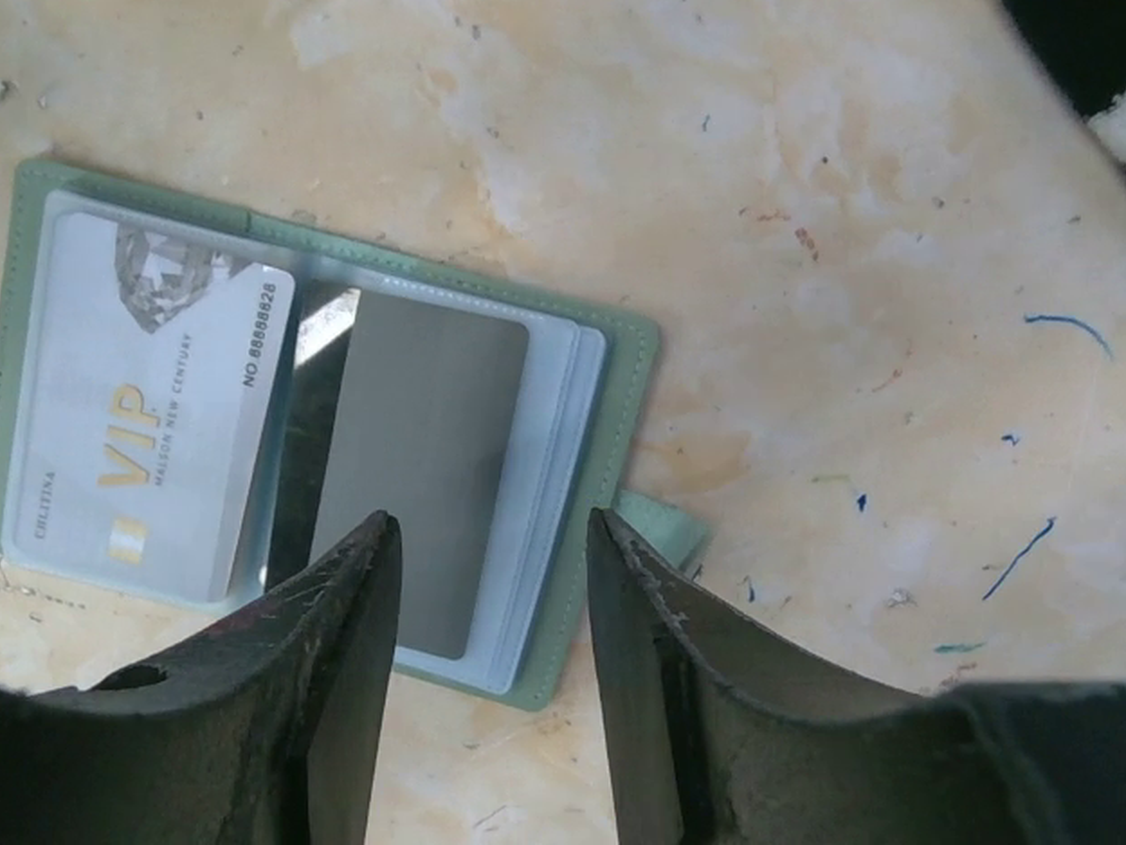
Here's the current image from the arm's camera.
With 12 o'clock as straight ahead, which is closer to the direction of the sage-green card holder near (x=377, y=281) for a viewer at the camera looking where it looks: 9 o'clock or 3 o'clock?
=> 9 o'clock
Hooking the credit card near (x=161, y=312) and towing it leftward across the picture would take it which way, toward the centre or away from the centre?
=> Away from the centre
